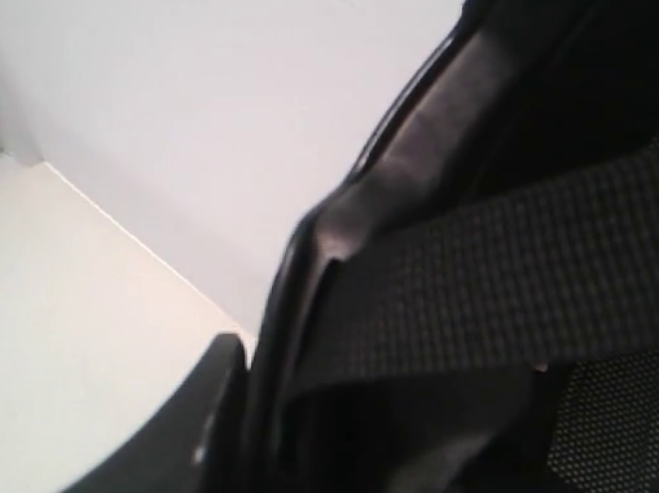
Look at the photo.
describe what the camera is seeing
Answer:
A blurry close-up of a black item with a shiny curved edge and woven or mesh material fills the right side, against plain pale surfaces.
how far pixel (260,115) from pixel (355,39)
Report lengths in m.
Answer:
0.24 meters
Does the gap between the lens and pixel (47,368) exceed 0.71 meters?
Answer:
Yes
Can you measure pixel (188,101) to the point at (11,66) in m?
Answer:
0.90 meters
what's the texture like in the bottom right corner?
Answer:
It's a dark mesh with a regular grid of small light dots.
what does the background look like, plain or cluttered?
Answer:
It's plain, just pale off-white and light grey surfaces meeting along a diagonal line.
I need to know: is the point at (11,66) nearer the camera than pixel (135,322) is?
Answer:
No
